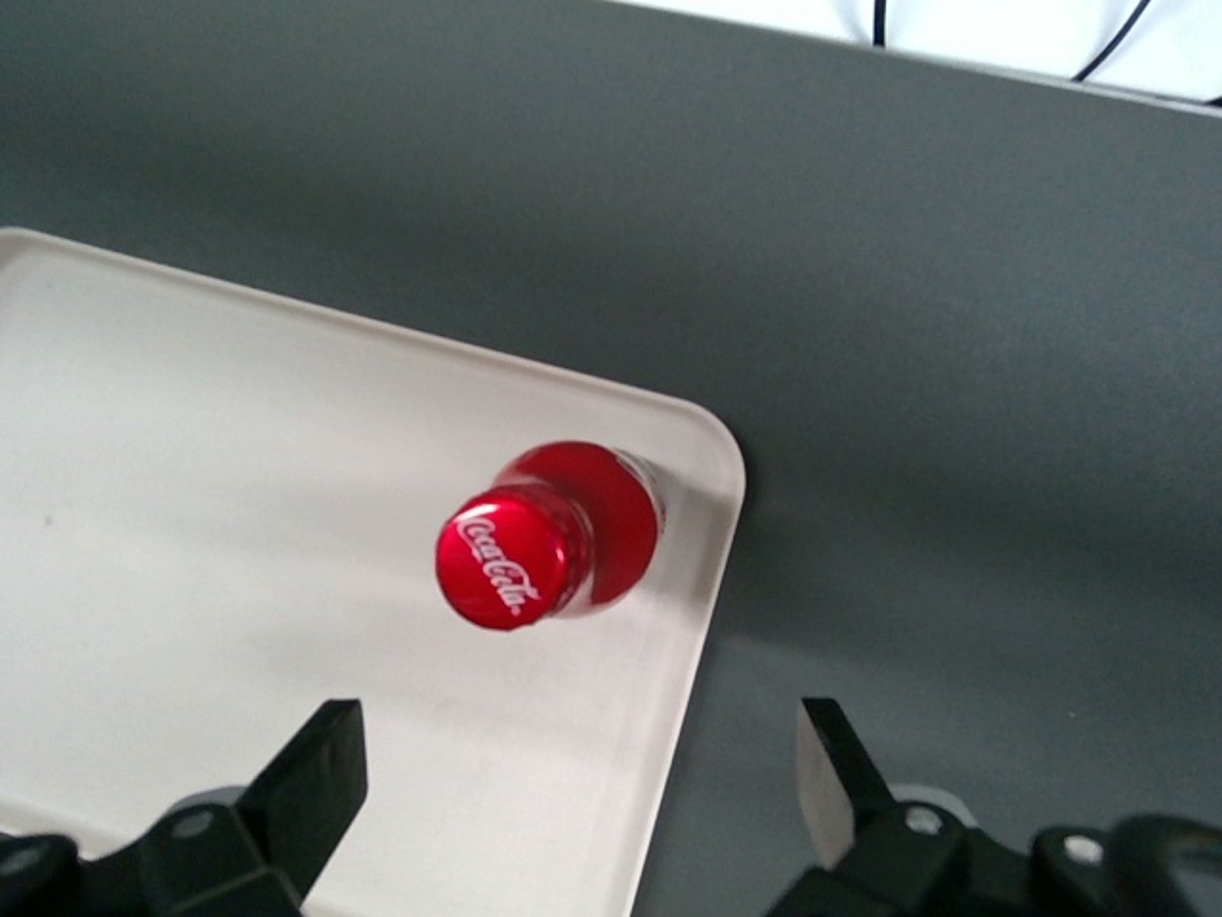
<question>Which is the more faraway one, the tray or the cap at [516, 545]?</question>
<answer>the tray</answer>
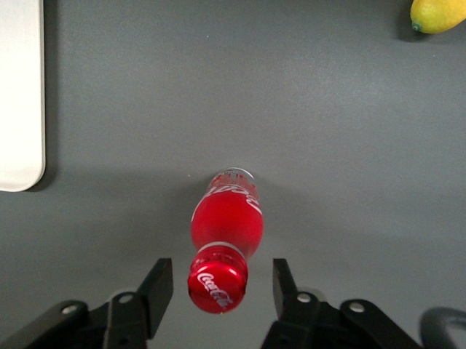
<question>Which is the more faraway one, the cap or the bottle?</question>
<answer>the bottle</answer>
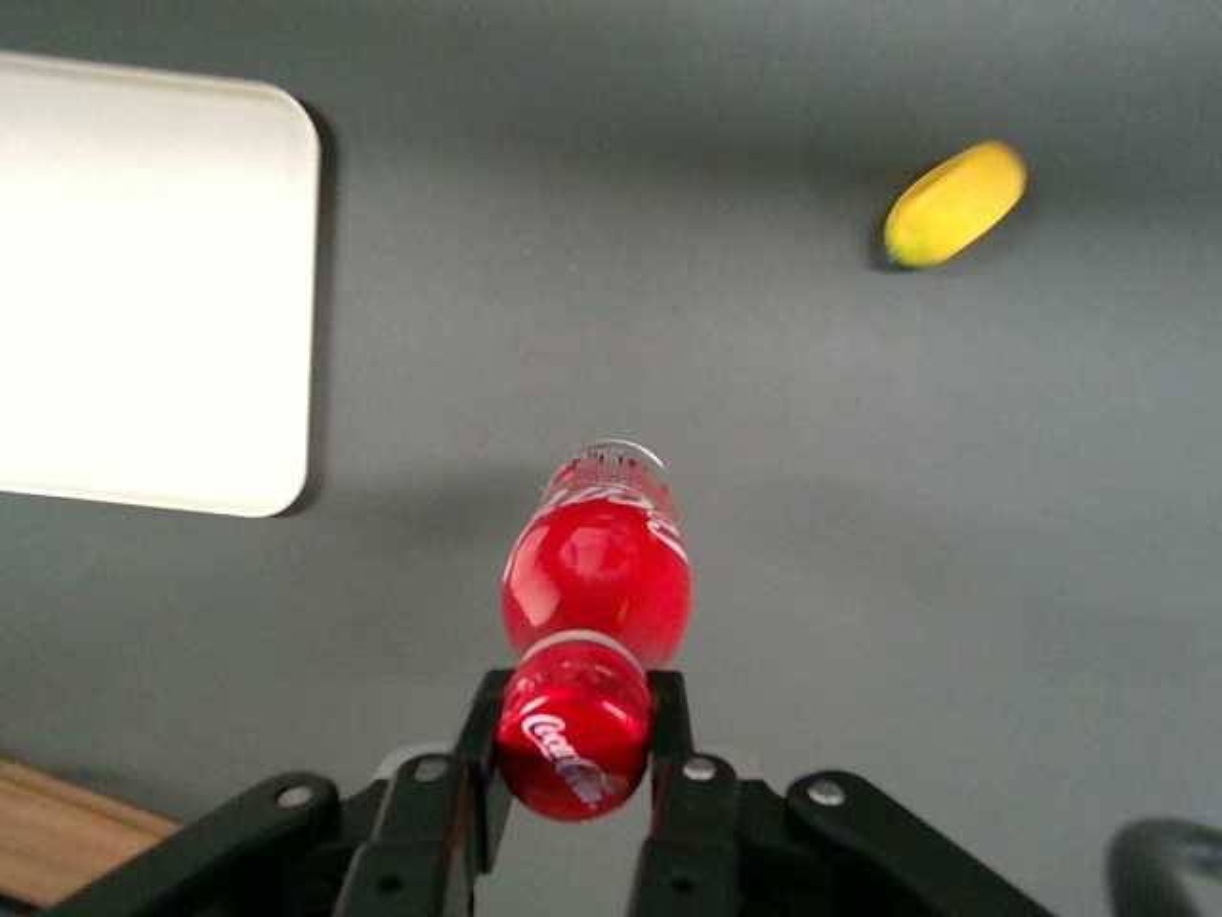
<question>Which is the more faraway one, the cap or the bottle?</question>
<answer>the bottle</answer>
